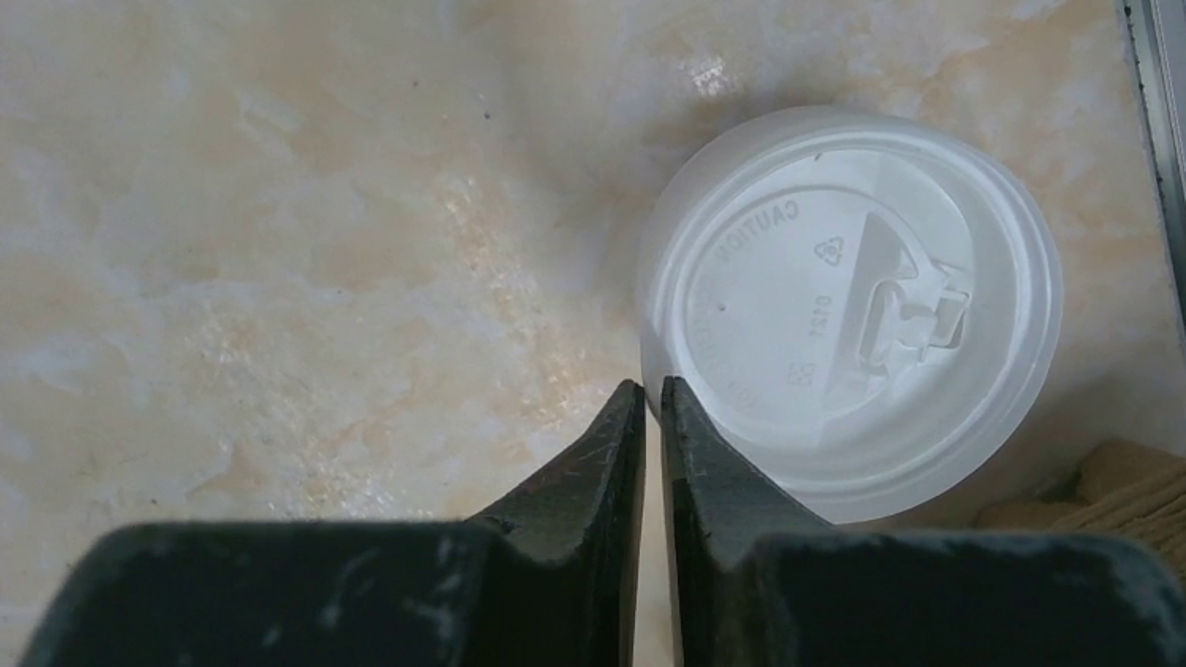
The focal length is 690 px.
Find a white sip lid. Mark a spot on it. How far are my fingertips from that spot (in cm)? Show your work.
Where the fingertips would meet: pixel (653, 391), depth ≈ 14.9 cm
White sip lid: pixel (851, 276), depth ≈ 16.4 cm
Ahead = object depth − fingertip depth = 16.4 − 14.9 = 1.5 cm
Right of the fingertips ≈ 4.7 cm
Down from the fingertips ≈ -2.5 cm
Straight-line distance = √(ahead² + right² + down²) = √(1.5² + 4.7² + (-2.5)²) = 5.5 cm
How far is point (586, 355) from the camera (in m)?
0.205
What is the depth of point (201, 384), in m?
0.195
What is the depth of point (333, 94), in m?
0.174
